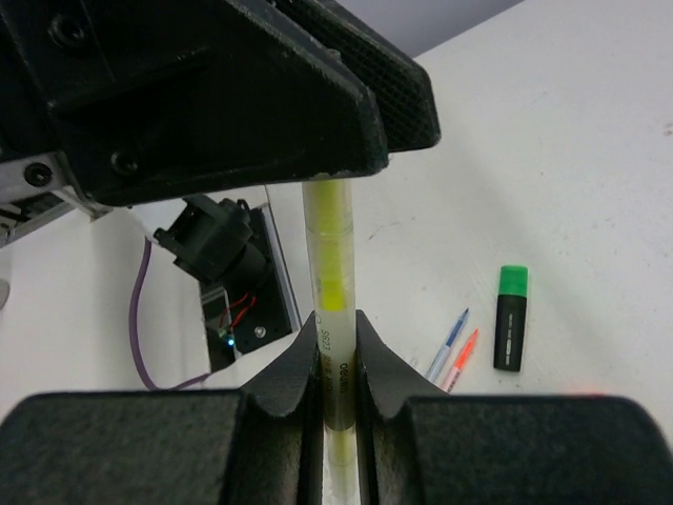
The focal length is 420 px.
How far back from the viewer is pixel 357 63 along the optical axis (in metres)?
0.07

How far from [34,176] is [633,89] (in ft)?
1.93

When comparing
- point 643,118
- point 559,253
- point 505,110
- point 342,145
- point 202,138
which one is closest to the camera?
point 342,145

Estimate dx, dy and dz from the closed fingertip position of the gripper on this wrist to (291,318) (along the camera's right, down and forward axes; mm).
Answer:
(-62, 52, 342)

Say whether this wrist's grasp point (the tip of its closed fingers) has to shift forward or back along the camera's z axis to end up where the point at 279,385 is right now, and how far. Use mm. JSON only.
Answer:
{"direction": "back", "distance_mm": 67}

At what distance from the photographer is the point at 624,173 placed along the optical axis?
0.44 meters

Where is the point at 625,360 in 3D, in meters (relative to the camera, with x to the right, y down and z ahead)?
(0.249, 0.090, 0.363)

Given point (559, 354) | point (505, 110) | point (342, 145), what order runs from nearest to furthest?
point (342, 145) < point (559, 354) < point (505, 110)

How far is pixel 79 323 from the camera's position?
24.07 inches

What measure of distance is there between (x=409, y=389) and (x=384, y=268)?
1.336ft

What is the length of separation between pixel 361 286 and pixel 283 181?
0.41 metres

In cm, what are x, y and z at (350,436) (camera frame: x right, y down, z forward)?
(0.2, 4.9, 11.4)

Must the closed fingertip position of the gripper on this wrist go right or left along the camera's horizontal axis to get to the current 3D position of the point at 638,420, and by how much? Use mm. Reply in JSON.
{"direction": "right", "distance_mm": 25}

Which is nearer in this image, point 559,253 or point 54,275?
point 559,253

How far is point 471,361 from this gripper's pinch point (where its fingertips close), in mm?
298

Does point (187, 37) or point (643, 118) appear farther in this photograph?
point (643, 118)

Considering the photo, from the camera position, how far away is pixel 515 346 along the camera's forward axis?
0.39 m

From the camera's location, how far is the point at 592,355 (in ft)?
1.23

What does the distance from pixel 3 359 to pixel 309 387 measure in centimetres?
77.3

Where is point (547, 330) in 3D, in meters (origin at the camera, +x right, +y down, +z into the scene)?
(0.195, 0.069, 0.395)

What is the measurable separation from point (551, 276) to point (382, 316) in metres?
0.18

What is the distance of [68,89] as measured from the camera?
9.2 cm

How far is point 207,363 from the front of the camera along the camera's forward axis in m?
0.50

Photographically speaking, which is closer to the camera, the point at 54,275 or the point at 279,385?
the point at 279,385

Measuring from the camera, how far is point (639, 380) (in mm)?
353

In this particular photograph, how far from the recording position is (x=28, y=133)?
9.9 cm

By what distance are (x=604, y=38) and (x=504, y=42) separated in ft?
0.40
